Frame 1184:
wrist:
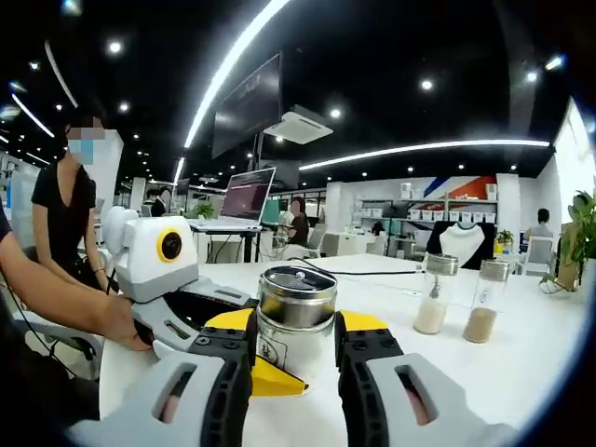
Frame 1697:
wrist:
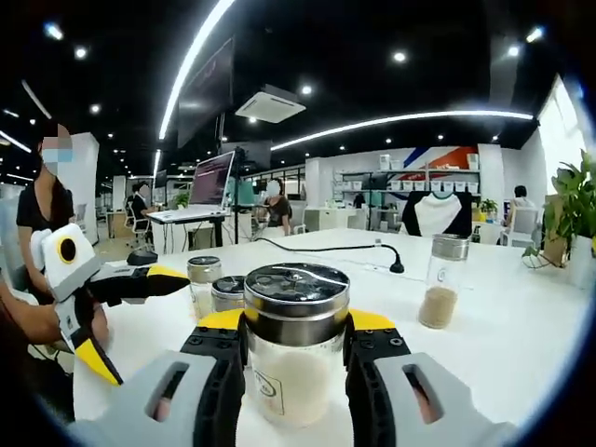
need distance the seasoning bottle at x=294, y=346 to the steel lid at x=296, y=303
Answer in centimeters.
2.3 centimeters

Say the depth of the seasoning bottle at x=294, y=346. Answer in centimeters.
7.6 centimeters

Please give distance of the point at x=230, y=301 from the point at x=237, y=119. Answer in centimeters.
452.4 centimeters

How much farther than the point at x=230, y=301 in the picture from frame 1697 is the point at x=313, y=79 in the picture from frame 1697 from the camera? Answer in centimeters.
239.8 centimeters

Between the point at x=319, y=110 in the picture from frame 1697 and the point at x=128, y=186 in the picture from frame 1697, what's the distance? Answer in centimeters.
584.9 centimeters

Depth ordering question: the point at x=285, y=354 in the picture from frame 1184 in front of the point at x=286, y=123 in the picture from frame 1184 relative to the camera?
Yes

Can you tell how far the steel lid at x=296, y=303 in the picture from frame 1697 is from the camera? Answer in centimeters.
7.6 centimeters

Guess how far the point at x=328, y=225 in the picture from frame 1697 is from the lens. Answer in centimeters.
352.4 centimeters

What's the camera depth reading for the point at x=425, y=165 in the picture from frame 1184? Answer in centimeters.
427.6 centimeters

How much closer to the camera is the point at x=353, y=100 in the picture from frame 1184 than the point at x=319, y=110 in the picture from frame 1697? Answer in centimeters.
97.8 centimeters

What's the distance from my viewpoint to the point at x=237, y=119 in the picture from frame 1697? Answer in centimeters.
378.8 centimeters

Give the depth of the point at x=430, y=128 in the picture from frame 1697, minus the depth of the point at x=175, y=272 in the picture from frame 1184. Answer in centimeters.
343.8 centimeters

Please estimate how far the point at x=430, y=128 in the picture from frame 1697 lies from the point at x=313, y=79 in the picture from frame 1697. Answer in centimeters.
319.2 centimeters

